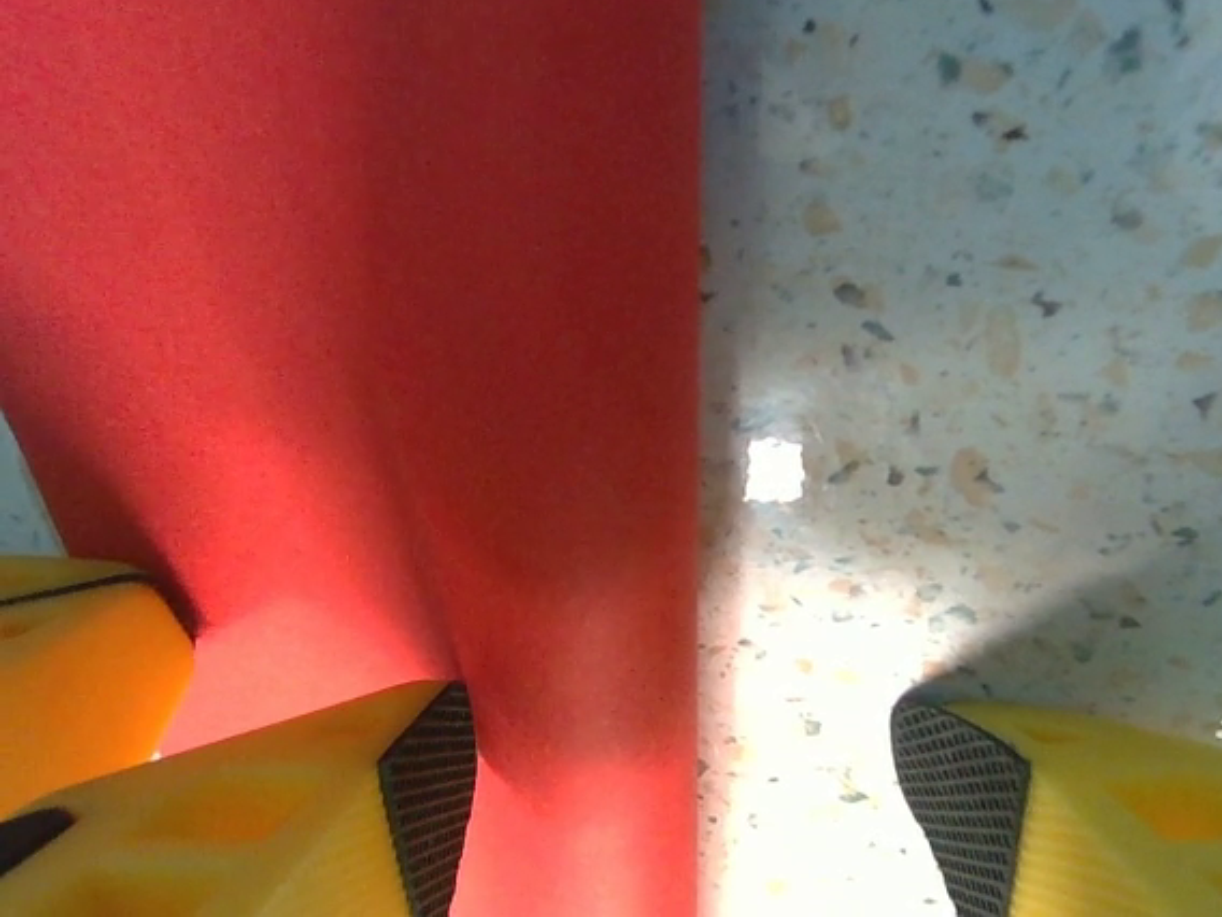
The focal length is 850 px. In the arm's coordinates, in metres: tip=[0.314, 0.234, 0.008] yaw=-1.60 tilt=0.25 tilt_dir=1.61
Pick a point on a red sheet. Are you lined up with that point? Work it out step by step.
Red sheet: at (351, 147)
Where the gripper would land: (704, 722)
Error right in the image ≈ -0.029 m
Error up in the image ≈ 0.061 m
Image right, in the arm's axes = (cos(yaw), sin(yaw)) = (cos(-1.60), sin(-1.60)) = (-0.029, -1.000)
Image up, in the arm's axes = (-sin(yaw), cos(yaw)) = (1.000, -0.029)
Move = error right × image right + error up × image up = -0.029 × (-0.029, -1.000) + 0.061 × (1.000, -0.029) = (0.062, 0.027) m
New position = tip + move = (0.314, 0.234) + (0.062, 0.027) = (0.376, 0.261) m
Distance to move = √(0.062² + 0.027²) = 0.068 m
Lined up (within 0.02 m)? 0.068 ≥ 0.02, so no
